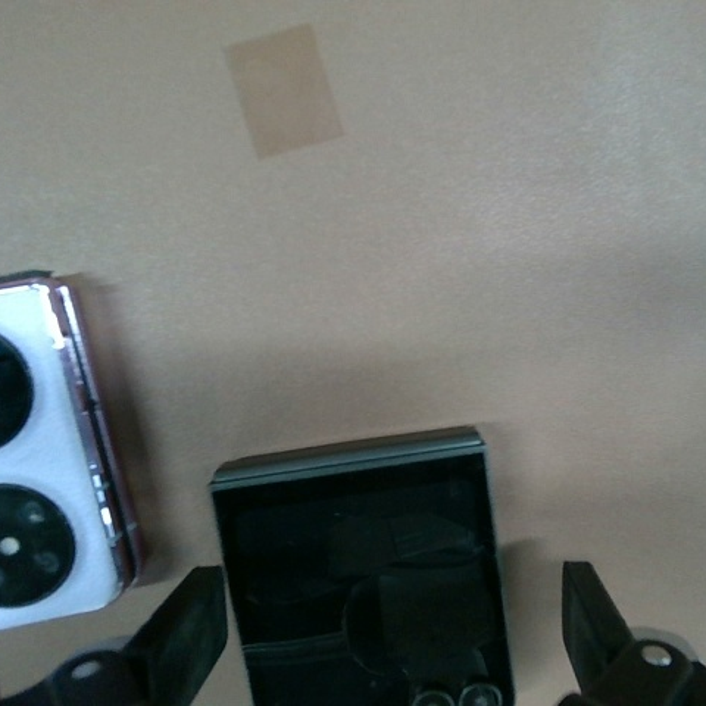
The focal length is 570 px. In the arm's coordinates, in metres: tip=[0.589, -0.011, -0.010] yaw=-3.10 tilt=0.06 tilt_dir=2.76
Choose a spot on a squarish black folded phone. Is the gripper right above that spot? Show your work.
Squarish black folded phone: pixel (362, 565)
Spot straight below the gripper: (396, 575)
Error right in the image ~ -0.009 m
Error up in the image ~ 0.009 m
Image right, in the arm's axes = (cos(yaw), sin(yaw)) = (cos(-3.10), sin(-3.10)) = (-0.999, -0.042)
Image up, in the arm's axes = (-sin(yaw), cos(yaw)) = (0.042, -0.999)
Move = error right * image right + error up * image up = -0.009 * (-0.999, -0.042) + 0.009 * (0.042, -0.999) = (0.009, -0.009) m
Target = tip + move = (0.589, -0.011) + (0.009, -0.009) = (0.598, -0.020) m
Distance to move = sqrt(0.009**2 + (-0.009)**2) = 0.013 m
Lined up (within 0.02 m)? 0.013 < 0.02, so yes
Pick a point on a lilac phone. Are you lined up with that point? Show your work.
Lilac phone: pixel (24, 471)
Spot straight below the gripper: (396, 575)
Error right in the image ~ -0.092 m
Error up in the image ~ 0.038 m
Image right, in the arm's axes = (cos(yaw), sin(yaw)) = (cos(-3.10), sin(-3.10)) = (-0.999, -0.042)
Image up, in the arm's axes = (-sin(yaw), cos(yaw)) = (0.042, -0.999)
Move = error right * image right + error up * image up = -0.092 * (-0.999, -0.042) + 0.038 * (0.042, -0.999) = (0.094, -0.034) m
Target = tip + move = (0.589, -0.011) + (0.094, -0.034) = (0.683, -0.045) m
Distance to move = sqrt(0.094**2 + (-0.034)**2) = 0.100 m
Lined up (within 0.02 m)? 0.100 >= 0.02, so no
